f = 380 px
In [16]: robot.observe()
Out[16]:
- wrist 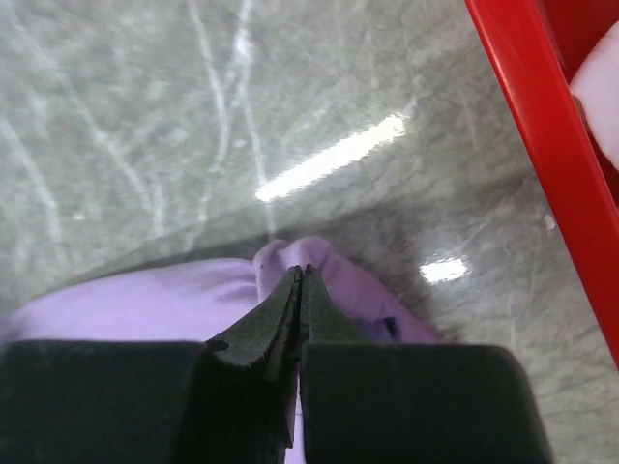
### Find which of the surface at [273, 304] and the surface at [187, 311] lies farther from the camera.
surface at [187, 311]

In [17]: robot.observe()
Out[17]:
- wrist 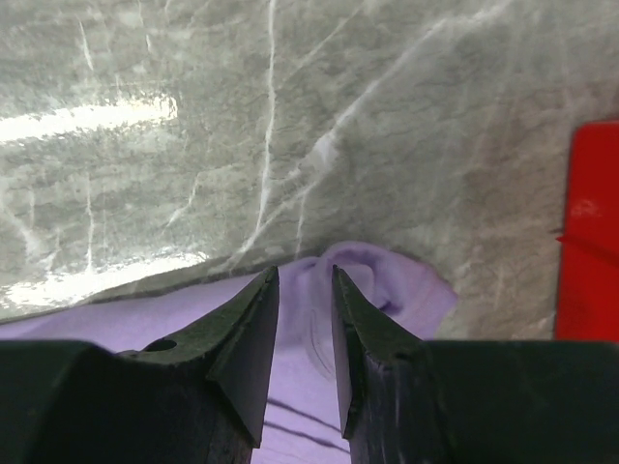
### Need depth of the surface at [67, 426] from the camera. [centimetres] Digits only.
3.2

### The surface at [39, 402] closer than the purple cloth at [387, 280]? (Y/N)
Y

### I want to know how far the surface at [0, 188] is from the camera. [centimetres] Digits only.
16.3

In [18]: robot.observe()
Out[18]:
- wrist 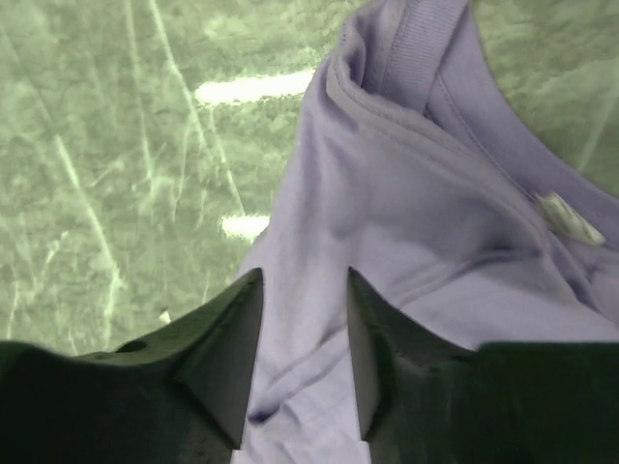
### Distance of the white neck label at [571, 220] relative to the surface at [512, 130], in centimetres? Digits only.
4.4

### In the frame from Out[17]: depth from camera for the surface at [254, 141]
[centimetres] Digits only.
17.5

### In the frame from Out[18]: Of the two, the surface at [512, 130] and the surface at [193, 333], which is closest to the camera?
surface at [193, 333]

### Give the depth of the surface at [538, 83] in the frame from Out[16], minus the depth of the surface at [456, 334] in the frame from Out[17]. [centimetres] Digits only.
-13.1

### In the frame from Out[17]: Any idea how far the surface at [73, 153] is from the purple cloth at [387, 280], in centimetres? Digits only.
15.5

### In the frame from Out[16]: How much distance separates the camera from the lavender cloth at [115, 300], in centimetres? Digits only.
34.4

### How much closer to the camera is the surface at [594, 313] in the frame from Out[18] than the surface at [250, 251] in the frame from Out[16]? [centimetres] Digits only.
11.8

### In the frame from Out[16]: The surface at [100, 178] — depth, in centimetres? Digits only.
31.3

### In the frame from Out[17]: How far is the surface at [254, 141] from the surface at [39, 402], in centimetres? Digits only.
15.4

